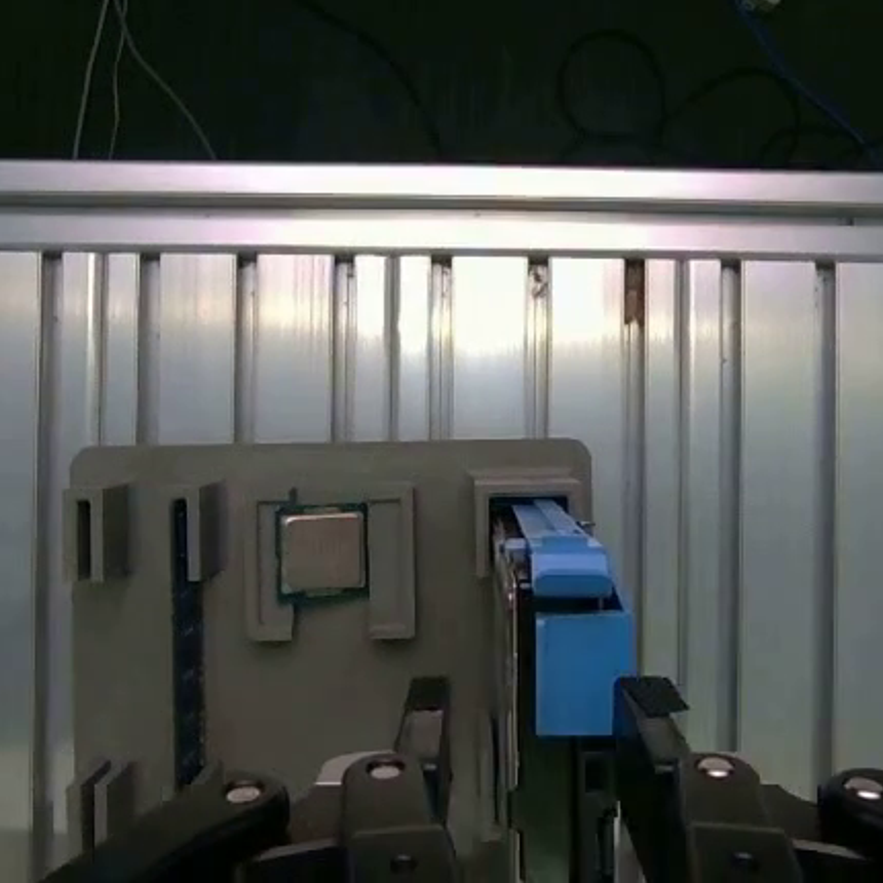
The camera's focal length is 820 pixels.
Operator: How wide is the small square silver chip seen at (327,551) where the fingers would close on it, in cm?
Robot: approximately 3.2 cm
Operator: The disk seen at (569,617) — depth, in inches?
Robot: approximately 7.0 in
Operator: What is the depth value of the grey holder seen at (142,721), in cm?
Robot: approximately 32.0 cm
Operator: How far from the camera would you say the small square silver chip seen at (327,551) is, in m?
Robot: approximately 0.315 m
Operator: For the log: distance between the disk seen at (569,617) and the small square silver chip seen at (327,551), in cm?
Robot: approximately 15.9 cm
